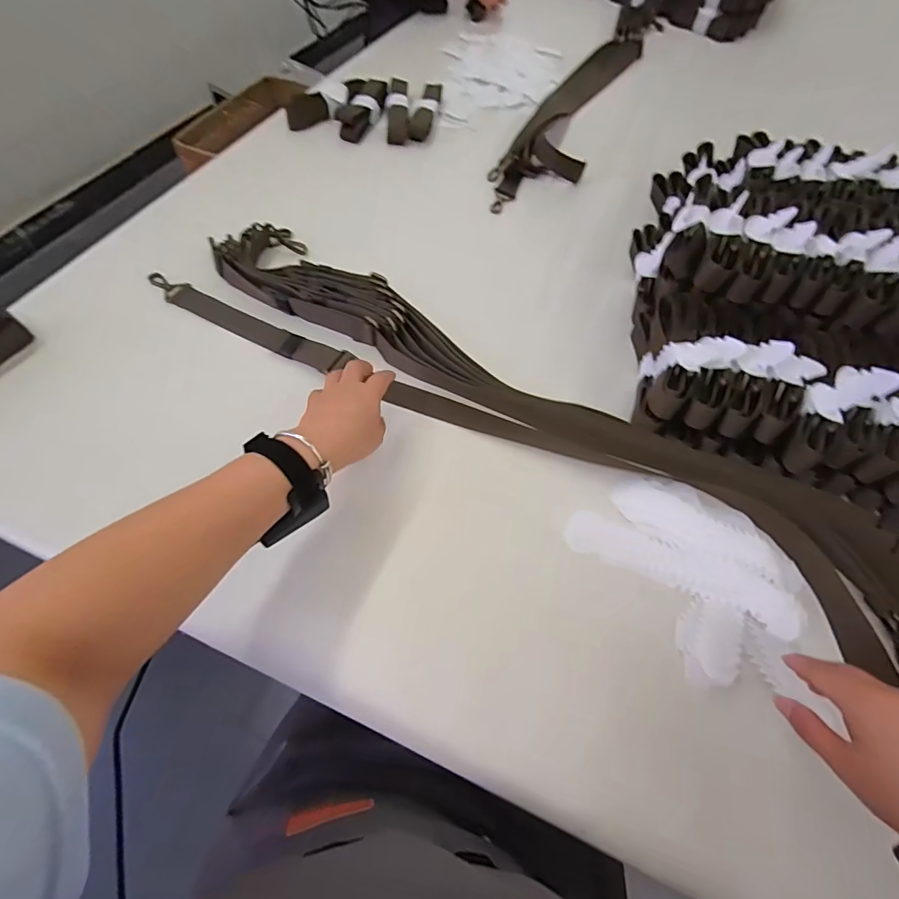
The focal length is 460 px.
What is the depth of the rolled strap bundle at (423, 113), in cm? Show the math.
Edge pixels: (437, 83), (413, 141)
Physical span ≈ 12.7 cm
Span in pixels = √((437 − 413)² + (141 − 83)²) = 63 px
Depth = focal length × physical span ÷ span in pixels = 460 × 12.7 ÷ 63 = 92.7 cm
